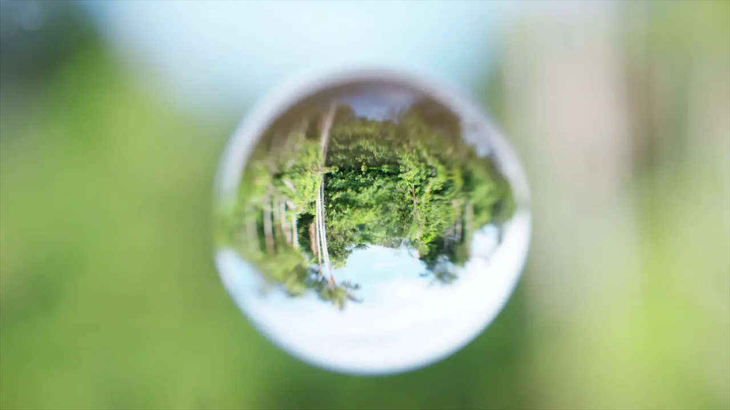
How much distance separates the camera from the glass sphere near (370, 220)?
15.8 cm.

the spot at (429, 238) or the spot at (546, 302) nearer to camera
The spot at (429, 238).

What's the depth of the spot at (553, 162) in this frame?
23.6 cm.

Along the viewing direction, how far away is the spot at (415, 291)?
16.8 cm.

